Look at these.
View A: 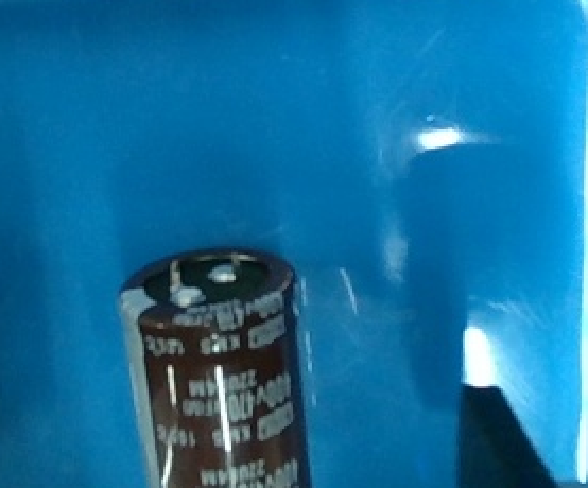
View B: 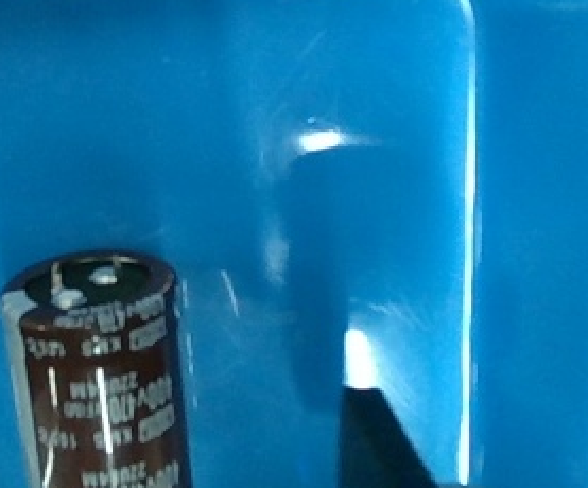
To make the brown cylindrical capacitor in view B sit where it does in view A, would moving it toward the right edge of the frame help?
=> yes
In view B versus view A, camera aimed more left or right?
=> right
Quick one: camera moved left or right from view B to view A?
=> left
